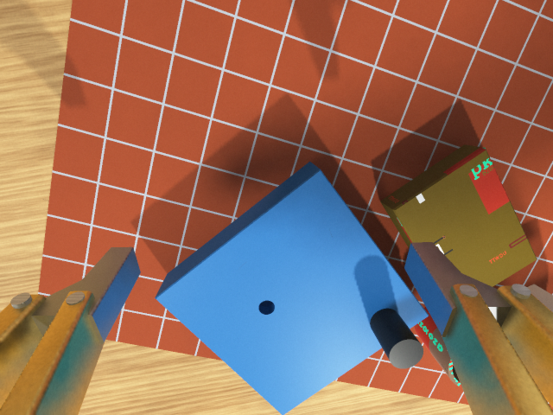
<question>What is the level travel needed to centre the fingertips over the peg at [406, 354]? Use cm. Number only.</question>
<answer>8</answer>
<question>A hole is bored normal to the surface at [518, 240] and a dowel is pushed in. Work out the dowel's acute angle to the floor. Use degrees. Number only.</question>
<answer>90</answer>
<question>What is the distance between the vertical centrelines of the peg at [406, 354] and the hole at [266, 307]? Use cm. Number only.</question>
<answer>6</answer>
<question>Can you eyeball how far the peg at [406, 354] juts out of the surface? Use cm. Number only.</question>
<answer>2</answer>
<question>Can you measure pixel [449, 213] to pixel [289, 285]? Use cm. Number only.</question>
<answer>9</answer>
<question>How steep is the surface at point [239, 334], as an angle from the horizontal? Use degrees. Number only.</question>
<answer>0</answer>
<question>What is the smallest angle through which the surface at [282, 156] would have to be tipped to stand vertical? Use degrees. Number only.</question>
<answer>90</answer>
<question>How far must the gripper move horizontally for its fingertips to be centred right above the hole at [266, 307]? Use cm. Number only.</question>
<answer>4</answer>
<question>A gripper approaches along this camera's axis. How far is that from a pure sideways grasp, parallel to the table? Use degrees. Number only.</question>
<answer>73</answer>
